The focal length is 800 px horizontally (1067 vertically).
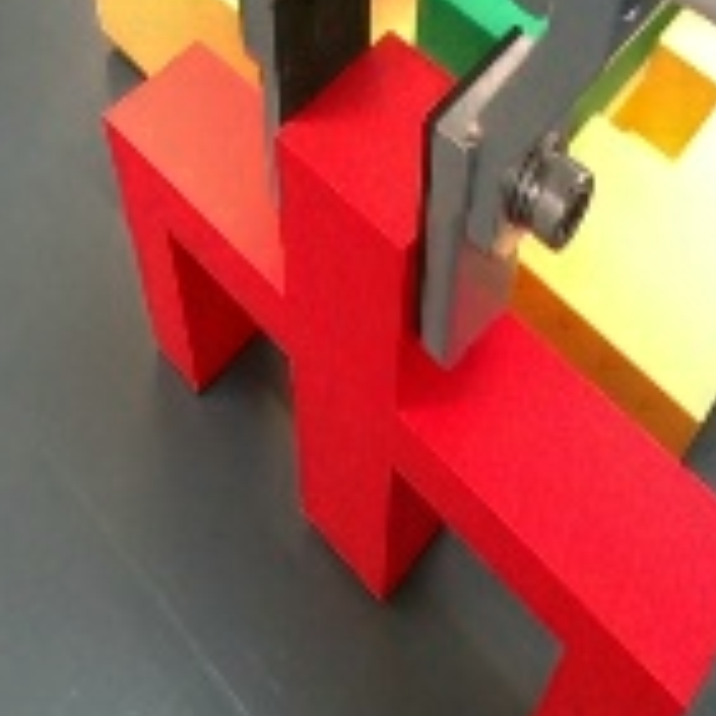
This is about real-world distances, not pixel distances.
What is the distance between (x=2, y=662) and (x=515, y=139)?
162 mm

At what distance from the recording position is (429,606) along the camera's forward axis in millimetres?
210

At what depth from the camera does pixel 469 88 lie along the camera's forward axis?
0.397 ft

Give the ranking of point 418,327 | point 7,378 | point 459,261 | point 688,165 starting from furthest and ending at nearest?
point 7,378, point 688,165, point 418,327, point 459,261

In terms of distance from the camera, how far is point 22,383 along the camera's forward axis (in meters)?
0.234

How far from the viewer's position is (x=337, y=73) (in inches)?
6.01

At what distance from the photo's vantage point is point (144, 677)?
19.7cm

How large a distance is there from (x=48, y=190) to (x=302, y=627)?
0.476 feet

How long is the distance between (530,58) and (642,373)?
0.089 meters

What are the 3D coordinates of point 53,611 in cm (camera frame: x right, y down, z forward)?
(-8.0, 5.0, 20.4)

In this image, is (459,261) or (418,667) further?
(418,667)

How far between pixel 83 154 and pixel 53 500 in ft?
0.332

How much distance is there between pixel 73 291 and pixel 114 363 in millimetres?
26

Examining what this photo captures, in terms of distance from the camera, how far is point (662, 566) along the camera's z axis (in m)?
0.144

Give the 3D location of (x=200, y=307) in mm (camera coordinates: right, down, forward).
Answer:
(-45, -11, 224)

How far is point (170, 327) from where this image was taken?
23.0 cm

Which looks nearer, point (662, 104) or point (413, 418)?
point (413, 418)

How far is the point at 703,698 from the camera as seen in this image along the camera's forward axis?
203mm

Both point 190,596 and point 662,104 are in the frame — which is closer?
point 190,596

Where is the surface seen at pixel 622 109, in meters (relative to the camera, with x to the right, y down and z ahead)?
(0.079, -0.056, 0.242)

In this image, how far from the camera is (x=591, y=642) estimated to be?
14.5 cm

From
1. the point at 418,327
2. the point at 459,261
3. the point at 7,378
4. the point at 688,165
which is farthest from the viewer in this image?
the point at 7,378

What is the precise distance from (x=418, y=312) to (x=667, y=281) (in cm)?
7.5
